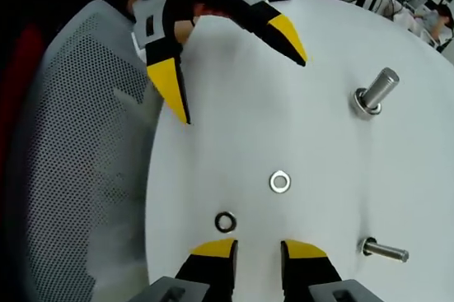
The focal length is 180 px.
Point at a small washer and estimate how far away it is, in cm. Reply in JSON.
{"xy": [279, 174], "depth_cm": 15.2}
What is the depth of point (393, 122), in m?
0.162
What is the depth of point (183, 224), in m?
0.145
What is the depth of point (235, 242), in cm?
10.0
